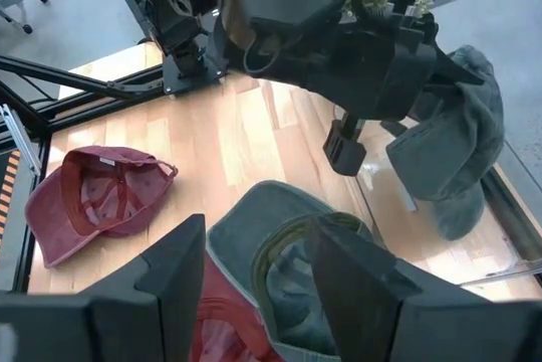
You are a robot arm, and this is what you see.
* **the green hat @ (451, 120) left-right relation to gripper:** right
